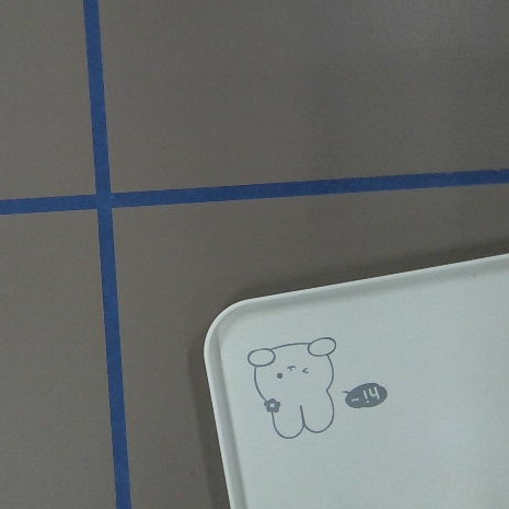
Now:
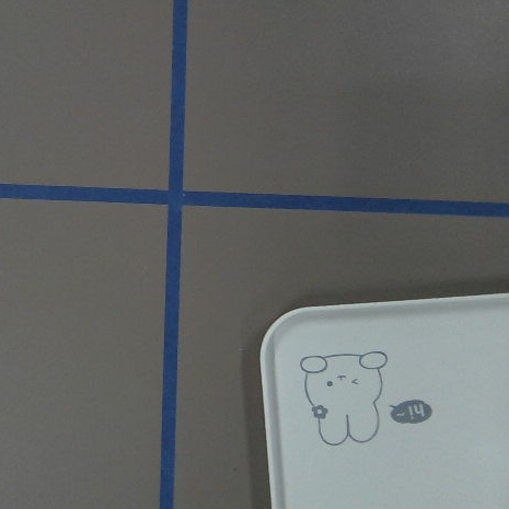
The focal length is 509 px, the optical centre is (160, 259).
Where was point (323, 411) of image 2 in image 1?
[276, 404]
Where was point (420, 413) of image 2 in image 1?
[375, 396]
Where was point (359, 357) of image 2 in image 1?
[307, 345]
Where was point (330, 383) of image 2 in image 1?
[280, 375]
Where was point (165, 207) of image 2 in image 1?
[95, 212]
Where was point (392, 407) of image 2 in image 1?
[346, 393]
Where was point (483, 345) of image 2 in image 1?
[432, 320]
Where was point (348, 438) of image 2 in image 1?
[304, 429]
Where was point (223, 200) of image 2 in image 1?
[153, 199]
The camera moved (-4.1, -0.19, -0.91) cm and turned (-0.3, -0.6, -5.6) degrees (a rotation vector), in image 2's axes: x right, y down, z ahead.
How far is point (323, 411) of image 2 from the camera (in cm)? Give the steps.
In image 1: (276, 404)
Lens distortion: small
With the camera's turn undone = (276, 404) rotated by (0.3, 0.6, 5.6) degrees = (267, 412)
Shift in x = 267 - 323 = -56 px
Pixels from centre = 267 - 160 = 107 px
Depth = (focal length · move right - pixels from centre · move ahead) / shift = (509 · (-4.1) - 107 · (-0.91)) / (-56) = (-2086.9 - (-97.37)) / (-56) = -1989.53 / (-56) = 35.5 cm
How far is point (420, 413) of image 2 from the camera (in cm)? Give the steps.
In image 1: (375, 396)
Lens distortion: small
With the camera's turn undone = (375, 396) rotated by (0.3, 0.6, 5.6) degrees = (367, 414)
Shift in x = 367 - 420 = -53 px
Pixels from centre = 367 - 160 = 207 px
Depth = (focal length · move right - pixels from centre · move ahead) / shift = (509 · (-4.1) - 207 · (-0.91)) / (-53) = (-2086.9 - (-188.37)) / (-53) = -1898.53 / (-53) = 35.8 cm
